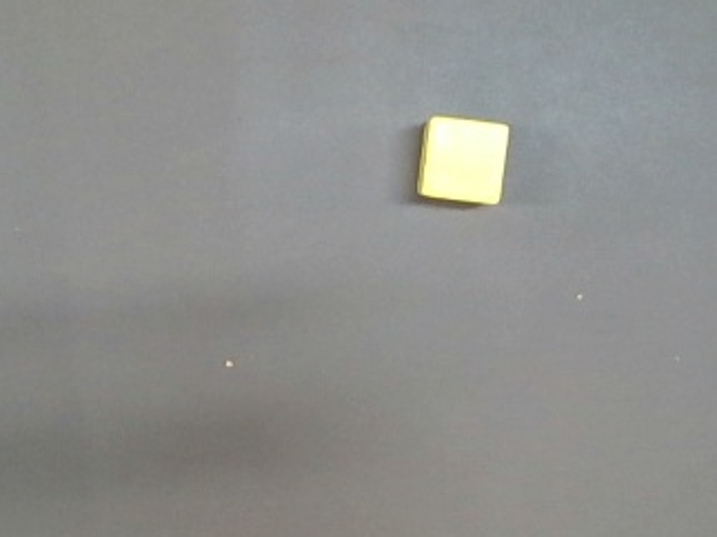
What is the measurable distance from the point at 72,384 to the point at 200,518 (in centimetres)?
13.2

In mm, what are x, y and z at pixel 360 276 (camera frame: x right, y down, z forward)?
(1, 6, 591)

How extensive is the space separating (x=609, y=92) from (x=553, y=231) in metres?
0.099

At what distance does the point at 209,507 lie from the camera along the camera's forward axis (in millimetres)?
608

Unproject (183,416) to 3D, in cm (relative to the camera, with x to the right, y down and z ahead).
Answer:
(-12.4, 10.5, 60.1)

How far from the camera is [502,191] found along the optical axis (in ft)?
1.920

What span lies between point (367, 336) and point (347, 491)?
11.4 centimetres

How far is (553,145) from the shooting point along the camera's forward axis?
0.582m

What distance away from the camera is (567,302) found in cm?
59.1

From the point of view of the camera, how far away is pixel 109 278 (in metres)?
0.593

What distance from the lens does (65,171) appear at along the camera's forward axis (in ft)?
1.923

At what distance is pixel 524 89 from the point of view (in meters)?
0.579

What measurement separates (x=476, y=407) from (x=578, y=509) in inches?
4.16

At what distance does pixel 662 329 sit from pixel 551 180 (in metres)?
0.129

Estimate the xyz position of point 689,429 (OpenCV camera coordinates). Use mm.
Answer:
(232, 113, 598)

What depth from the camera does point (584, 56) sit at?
576mm

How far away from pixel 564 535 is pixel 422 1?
1.258 feet

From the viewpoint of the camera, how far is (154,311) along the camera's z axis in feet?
1.951
